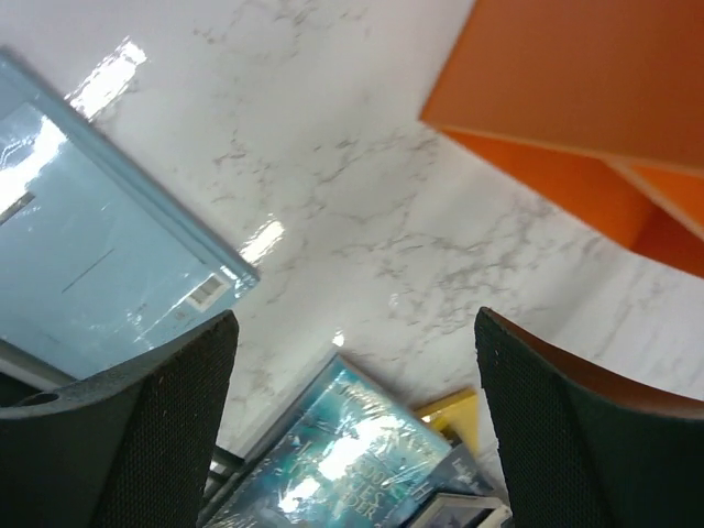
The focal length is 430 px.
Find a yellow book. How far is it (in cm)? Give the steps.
Pixel: (455, 411)
Edges: (449, 427), (472, 389)
Size in pixels = sqrt((472 - 449)**2 + (427 - 389)**2) = 44 px
Physical size ~ 5.1 cm
Depth = focal length * physical size / size in pixels = 430 * 5.1 / 44 = 49.8 cm
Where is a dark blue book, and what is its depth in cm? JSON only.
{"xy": [355, 453], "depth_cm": 42.0}
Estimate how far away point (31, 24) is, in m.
0.251
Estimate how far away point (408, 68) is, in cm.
34.5
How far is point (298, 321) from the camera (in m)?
0.393
